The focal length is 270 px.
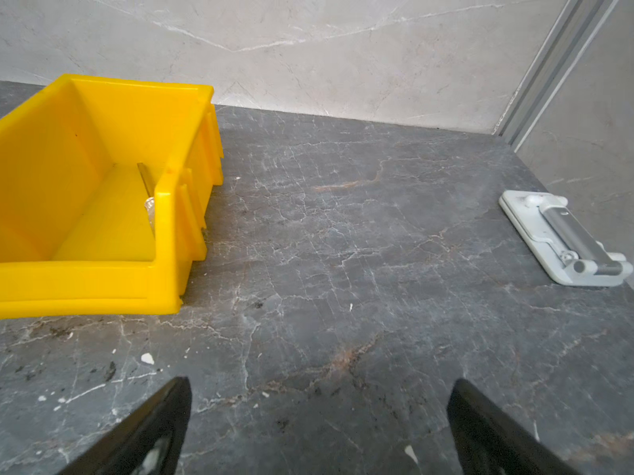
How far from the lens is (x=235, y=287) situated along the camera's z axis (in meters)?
0.203

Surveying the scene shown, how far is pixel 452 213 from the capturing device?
0.914ft

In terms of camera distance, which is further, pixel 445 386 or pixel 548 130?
pixel 548 130

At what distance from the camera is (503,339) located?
19.2cm

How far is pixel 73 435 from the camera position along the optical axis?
142 mm

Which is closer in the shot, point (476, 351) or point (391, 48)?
point (476, 351)

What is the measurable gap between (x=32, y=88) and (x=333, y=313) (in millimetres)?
496

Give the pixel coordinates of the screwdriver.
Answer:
[150,200]

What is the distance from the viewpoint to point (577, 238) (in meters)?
0.233

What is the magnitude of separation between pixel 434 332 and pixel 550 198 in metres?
0.210

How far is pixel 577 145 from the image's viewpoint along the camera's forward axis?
335 millimetres

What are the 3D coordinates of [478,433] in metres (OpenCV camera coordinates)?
(0.047, 0.053, 0.075)

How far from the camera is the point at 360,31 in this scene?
0.355 metres

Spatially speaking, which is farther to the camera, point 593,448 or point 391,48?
point 391,48

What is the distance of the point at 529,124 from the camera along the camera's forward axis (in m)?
0.393

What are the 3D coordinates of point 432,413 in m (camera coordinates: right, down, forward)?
(0.070, 0.099, 0.158)

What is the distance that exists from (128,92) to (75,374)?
0.646ft

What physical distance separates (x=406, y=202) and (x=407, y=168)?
2.63 inches
